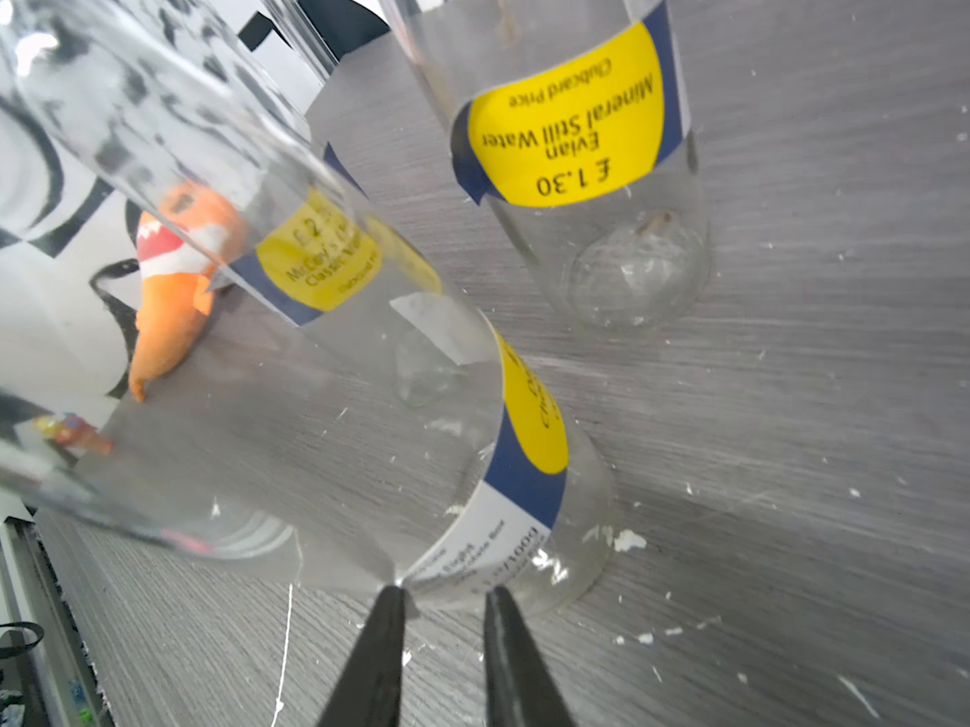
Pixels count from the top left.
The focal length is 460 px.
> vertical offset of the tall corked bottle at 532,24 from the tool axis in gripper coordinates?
10.2 cm up
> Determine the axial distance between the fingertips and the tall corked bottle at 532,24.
about 5.9 cm
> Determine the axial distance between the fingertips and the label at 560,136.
about 6.6 cm
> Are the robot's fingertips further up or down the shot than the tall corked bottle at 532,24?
down
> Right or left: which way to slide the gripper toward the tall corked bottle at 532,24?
right
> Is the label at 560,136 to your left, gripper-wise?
no
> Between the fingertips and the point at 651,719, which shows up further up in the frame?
the fingertips
